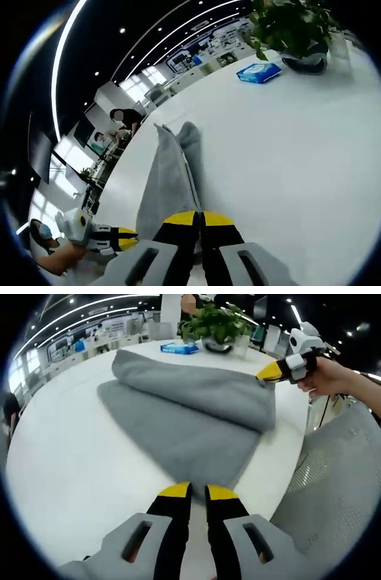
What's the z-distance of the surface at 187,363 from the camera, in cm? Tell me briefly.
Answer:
About 39.0cm from the camera.
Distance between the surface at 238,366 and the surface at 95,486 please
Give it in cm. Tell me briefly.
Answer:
Estimated: 56.8cm.
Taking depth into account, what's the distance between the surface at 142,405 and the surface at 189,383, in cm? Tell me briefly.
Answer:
Estimated: 8.9cm.
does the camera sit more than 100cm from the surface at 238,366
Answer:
no
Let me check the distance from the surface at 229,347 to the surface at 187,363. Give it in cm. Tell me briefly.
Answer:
They're about 32.2cm apart.
